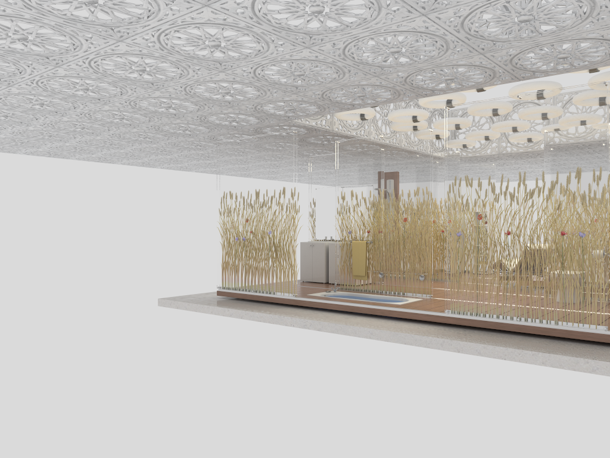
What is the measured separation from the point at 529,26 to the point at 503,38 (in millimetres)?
295

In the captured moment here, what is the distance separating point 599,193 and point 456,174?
1600mm

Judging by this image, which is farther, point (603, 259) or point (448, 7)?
point (603, 259)

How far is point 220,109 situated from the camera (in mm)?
7634

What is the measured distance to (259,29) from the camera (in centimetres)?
457

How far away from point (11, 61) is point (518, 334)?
6298mm

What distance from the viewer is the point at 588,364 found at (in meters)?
5.00

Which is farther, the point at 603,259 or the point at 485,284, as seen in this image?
the point at 485,284

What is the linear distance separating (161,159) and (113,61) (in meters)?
7.98

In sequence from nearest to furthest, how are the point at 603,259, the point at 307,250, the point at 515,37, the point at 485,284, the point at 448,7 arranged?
1. the point at 448,7
2. the point at 515,37
3. the point at 603,259
4. the point at 485,284
5. the point at 307,250

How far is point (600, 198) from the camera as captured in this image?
5.53m

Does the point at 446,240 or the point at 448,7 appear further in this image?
the point at 446,240

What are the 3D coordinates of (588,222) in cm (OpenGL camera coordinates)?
(301, 7, -560)

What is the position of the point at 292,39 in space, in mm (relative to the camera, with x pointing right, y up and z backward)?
(-116, 1724, -4800)

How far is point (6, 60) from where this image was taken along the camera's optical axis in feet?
17.7

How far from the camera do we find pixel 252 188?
28.9 ft

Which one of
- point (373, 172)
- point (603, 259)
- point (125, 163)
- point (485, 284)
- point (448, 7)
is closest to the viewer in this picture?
point (448, 7)

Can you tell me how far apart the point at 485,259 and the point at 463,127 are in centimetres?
163

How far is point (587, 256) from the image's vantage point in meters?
5.61

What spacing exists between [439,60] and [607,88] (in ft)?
5.97

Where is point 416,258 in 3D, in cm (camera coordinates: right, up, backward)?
(174, -46, -827)

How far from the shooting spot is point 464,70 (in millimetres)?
5775

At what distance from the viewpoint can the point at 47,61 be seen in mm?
5448
